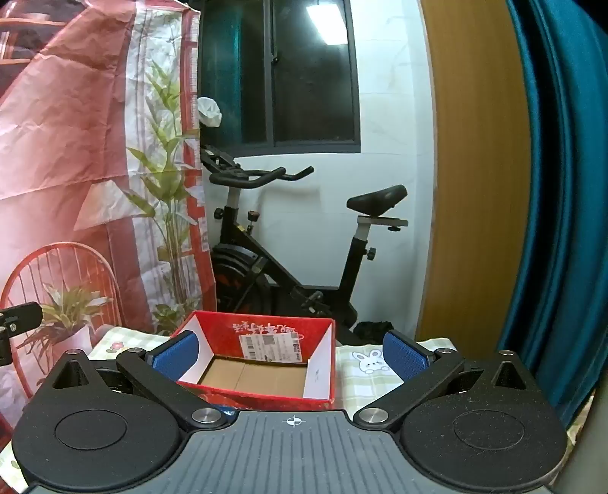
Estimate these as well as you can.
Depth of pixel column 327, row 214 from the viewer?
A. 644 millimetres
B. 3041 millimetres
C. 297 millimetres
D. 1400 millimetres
D
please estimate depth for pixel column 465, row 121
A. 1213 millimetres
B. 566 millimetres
B
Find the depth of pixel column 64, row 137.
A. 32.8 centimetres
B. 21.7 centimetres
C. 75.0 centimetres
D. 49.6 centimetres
D
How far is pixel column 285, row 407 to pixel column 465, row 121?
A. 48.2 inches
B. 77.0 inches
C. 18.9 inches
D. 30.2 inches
D
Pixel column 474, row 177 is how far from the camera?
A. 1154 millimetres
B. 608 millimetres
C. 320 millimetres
B
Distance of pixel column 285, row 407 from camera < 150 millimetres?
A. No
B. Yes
A
